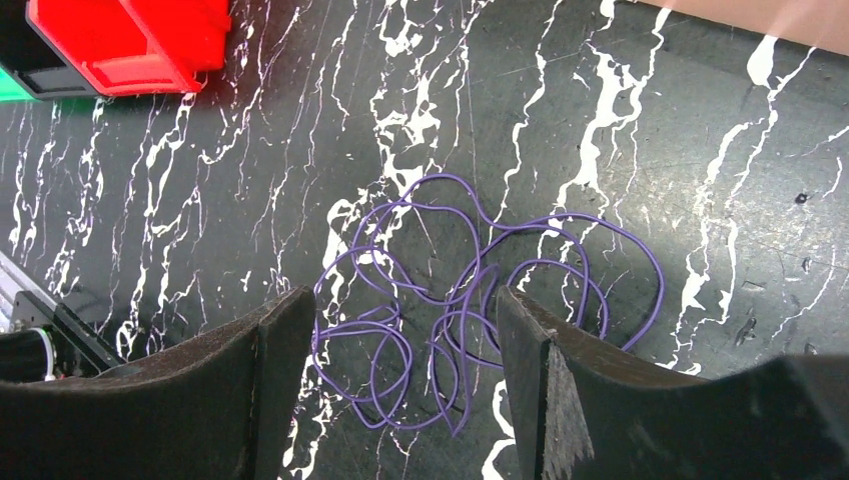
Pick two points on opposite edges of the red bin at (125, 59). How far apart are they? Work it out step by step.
Physical size ≈ 12.5 cm
Edge pixels: (57, 48), (223, 48)
Apparent size = 223 - 57 = 166 px
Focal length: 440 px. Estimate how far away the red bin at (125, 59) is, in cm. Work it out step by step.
Distance from the camera = focal length * physical size / apparent size = 440 * 12.5 / 166 = 33.1 cm
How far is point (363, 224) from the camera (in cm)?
26.9
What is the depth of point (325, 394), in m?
0.282
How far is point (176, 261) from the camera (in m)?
0.358
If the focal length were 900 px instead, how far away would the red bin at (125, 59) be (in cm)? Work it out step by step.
Distance from the camera = focal length * physical size / apparent size = 900 * 12.5 / 166 = 67.8 cm
